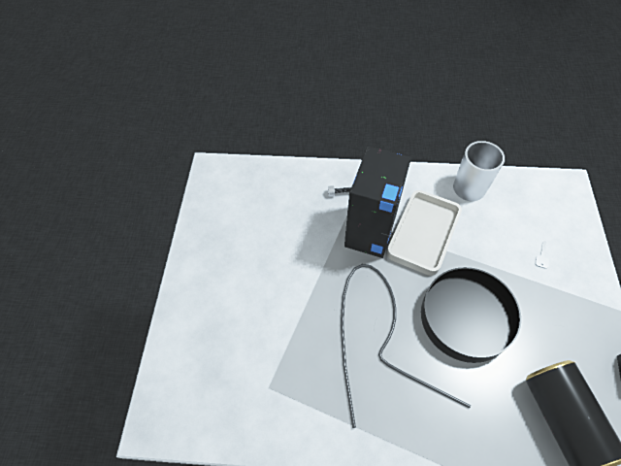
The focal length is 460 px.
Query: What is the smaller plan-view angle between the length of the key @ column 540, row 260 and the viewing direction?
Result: 22 degrees
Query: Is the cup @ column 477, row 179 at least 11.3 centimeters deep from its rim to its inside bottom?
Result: no
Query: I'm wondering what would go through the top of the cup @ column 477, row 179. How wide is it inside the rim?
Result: 5.5 centimeters
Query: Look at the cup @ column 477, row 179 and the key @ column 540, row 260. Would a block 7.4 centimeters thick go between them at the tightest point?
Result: yes
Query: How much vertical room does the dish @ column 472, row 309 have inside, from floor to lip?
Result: 2.6 centimeters
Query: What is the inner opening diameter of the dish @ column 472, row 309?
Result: 13.1 centimeters
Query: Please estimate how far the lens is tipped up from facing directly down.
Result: 30 degrees
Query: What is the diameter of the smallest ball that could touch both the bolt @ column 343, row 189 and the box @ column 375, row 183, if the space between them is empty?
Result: 2.2 centimeters
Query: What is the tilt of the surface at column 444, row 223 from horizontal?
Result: 0 degrees
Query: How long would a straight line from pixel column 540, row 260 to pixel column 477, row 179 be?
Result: 16.2 centimeters
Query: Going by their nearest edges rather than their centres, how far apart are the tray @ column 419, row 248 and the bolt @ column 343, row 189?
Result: 8.2 centimeters
